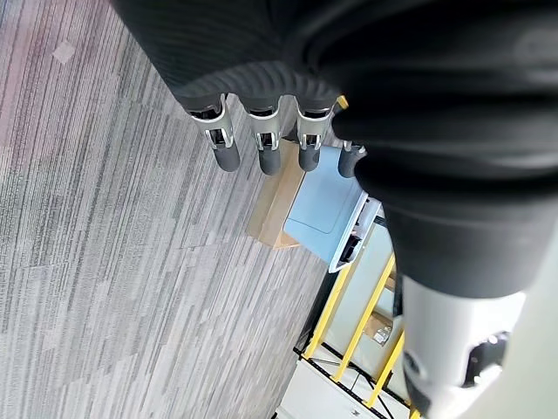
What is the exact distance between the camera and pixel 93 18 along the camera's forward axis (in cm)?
44.4

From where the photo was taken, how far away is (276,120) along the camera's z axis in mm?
153

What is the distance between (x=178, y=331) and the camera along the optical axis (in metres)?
1.006

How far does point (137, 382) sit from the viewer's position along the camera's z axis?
927 mm

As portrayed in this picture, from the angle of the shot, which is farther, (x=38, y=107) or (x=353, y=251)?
(x=353, y=251)

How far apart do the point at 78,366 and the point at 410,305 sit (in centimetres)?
92.4

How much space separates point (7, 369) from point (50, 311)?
0.137 m

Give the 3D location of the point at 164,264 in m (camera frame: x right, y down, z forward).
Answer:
(-0.364, 0.117, 0.823)

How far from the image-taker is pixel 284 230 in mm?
1063

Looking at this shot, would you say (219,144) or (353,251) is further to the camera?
(353,251)

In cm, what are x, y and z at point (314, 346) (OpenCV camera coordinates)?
(26.3, 110.1, 247.0)

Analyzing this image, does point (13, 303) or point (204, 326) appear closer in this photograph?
point (13, 303)

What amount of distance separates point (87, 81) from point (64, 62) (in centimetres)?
4.1

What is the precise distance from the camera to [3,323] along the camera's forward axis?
1.716 ft

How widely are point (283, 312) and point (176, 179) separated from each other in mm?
1438

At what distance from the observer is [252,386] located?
195.7cm

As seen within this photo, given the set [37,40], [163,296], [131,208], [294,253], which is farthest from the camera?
[294,253]

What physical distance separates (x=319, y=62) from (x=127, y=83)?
1.993ft

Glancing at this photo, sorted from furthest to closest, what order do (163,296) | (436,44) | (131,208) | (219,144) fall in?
1. (163,296)
2. (131,208)
3. (219,144)
4. (436,44)

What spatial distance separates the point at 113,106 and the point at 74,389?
28.98 inches

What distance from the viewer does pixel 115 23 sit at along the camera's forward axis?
0.469m

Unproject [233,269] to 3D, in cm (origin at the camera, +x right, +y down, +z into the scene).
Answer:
(-22.2, 18.8, 116.2)

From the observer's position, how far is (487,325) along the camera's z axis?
63 mm
